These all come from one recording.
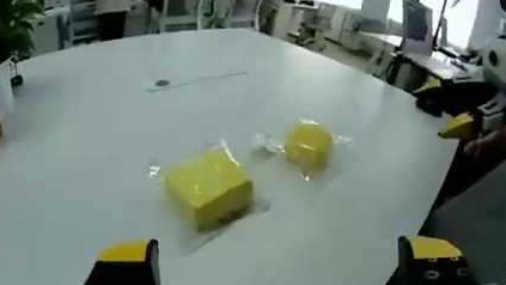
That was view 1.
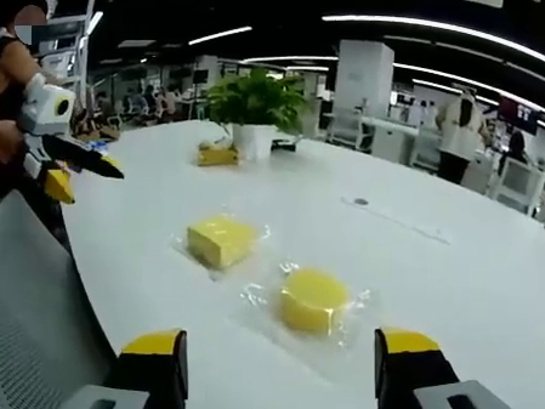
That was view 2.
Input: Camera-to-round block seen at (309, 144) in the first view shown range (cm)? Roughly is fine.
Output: Roughly 38 cm.
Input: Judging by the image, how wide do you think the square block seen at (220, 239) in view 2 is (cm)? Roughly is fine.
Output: Roughly 10 cm.
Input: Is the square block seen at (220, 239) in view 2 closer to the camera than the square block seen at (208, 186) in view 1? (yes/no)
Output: No.
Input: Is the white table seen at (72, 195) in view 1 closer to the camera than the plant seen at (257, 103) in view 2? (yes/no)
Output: Yes.
